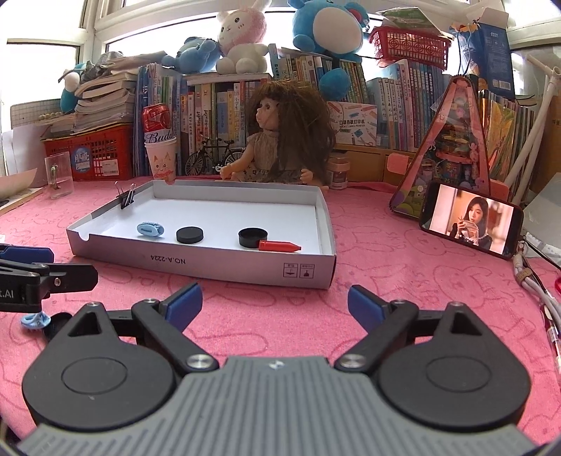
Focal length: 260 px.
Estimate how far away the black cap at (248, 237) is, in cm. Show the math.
True size ≈ 3.2 cm
Opposite edges: (238, 237), (267, 237)
Size in pixels = 267 - 238 = 29 px
Depth = focal length * true size / size in pixels = 260 * 3.2 / 29 = 28.7 cm
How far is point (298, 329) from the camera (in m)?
0.185
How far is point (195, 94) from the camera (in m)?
0.569
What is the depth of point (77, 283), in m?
0.138
